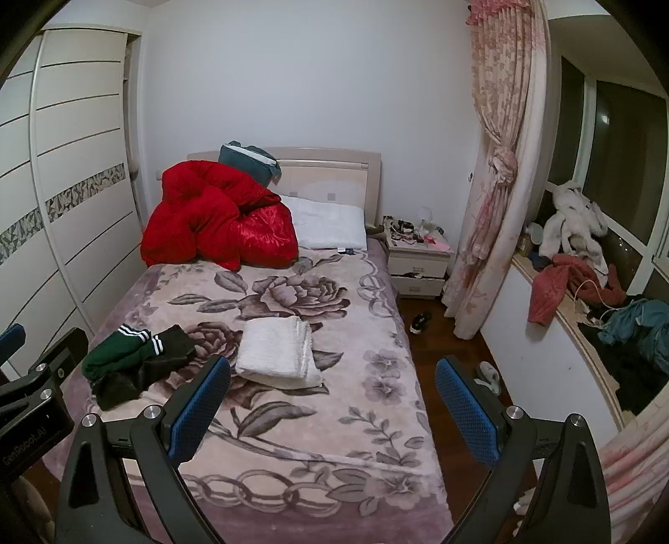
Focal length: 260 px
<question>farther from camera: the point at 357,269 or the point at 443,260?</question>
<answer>The point at 443,260</answer>
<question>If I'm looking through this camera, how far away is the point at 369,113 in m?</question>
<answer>1.61 meters</answer>
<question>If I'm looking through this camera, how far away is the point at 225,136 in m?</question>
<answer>1.69 meters</answer>
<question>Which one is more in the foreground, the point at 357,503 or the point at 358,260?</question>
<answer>The point at 357,503</answer>
